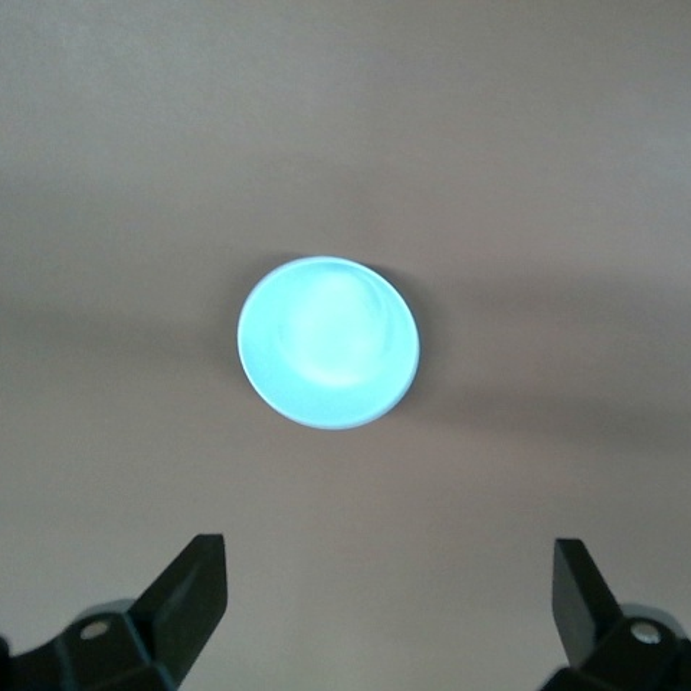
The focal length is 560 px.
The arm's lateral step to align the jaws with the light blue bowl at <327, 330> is 0.063 m left.
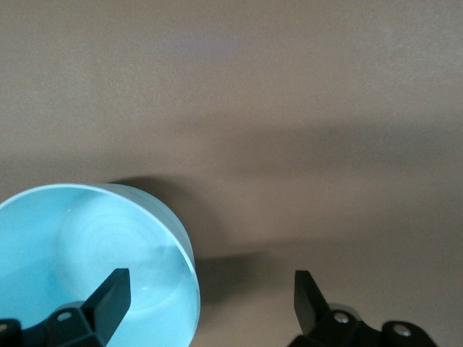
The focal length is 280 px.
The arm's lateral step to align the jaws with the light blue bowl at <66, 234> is 0.095 m left.
